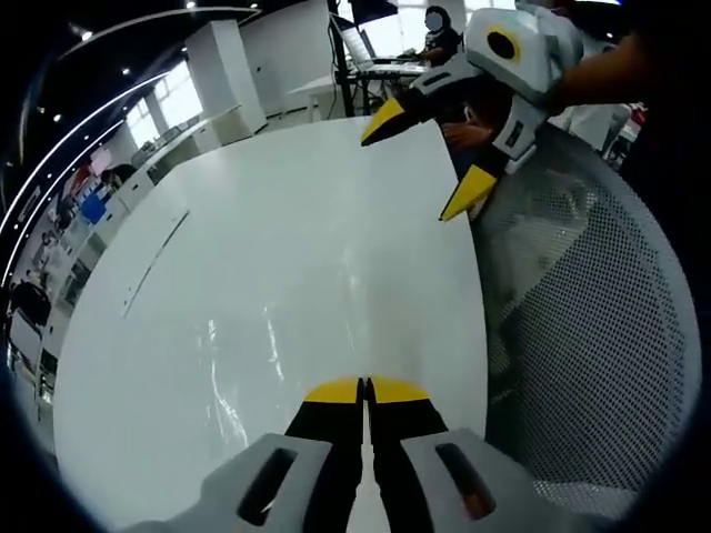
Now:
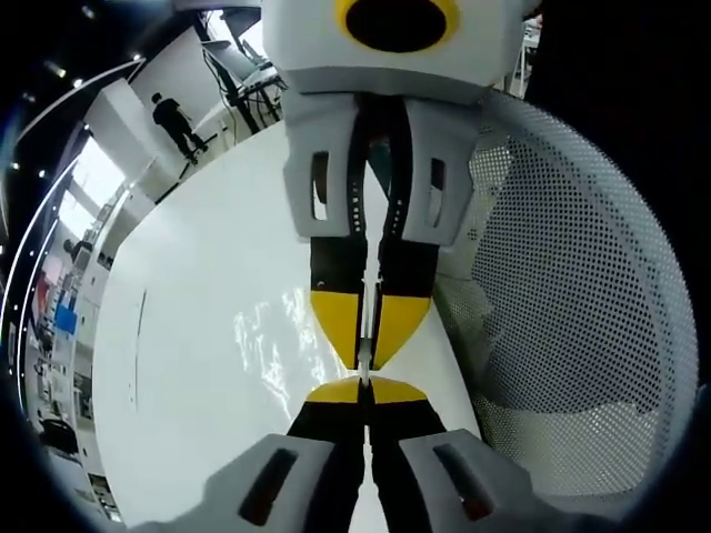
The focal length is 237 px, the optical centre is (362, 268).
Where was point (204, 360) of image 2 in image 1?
[214, 298]
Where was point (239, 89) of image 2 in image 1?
[351, 70]
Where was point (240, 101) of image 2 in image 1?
[346, 83]
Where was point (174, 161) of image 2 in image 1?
[255, 116]
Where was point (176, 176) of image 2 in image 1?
[251, 129]
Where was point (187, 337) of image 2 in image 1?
[206, 268]
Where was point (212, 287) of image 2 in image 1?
[256, 233]
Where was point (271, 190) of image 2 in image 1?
[351, 172]
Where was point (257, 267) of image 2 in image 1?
[311, 233]
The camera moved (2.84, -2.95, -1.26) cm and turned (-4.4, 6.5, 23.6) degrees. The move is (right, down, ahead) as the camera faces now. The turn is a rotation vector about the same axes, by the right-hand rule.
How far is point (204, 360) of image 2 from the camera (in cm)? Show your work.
In image 1: (214, 298)
Lens distortion: too large to triangulate
Depth by eye ≈ 26.4 cm
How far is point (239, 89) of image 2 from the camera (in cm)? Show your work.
In image 1: (351, 70)
Lens distortion: too large to triangulate
Depth by eye ≈ 52.6 cm
